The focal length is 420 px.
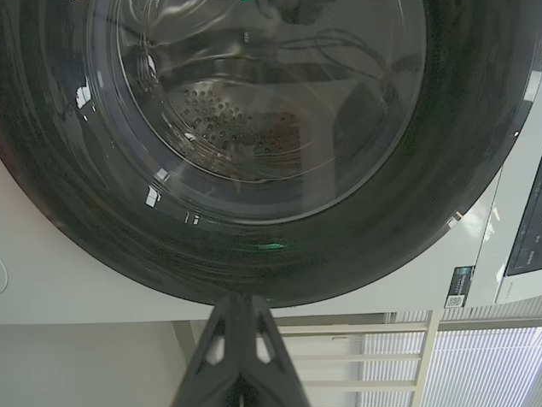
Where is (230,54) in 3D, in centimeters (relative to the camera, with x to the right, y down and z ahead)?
(-3.9, -14.3, 41.3)

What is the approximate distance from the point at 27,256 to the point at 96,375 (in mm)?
596

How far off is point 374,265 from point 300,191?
0.349 ft

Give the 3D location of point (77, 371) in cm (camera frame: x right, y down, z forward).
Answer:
(-42.0, 36.4, 86.1)

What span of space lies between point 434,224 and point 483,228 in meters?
0.092

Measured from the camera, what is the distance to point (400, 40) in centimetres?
37.2

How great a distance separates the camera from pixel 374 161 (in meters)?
0.408

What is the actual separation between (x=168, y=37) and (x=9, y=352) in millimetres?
579

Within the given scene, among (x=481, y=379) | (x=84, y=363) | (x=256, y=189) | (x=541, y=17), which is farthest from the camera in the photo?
(x=481, y=379)

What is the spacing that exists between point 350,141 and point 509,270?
260 mm

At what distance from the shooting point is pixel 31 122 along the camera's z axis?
367mm

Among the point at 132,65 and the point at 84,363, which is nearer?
the point at 132,65

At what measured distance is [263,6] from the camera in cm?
39.2

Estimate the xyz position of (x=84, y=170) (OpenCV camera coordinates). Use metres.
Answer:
(-0.178, -0.031, 0.393)

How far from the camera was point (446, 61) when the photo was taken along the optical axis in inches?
13.98

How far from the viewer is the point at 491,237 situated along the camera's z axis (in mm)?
469

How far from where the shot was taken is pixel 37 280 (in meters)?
0.493

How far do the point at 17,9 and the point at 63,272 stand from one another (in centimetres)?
29.0

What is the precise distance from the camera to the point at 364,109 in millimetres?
403

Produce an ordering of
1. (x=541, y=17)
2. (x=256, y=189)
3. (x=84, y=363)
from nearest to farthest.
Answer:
(x=541, y=17) < (x=256, y=189) < (x=84, y=363)

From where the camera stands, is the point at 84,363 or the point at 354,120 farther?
the point at 84,363

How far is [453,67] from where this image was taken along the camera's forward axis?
356mm
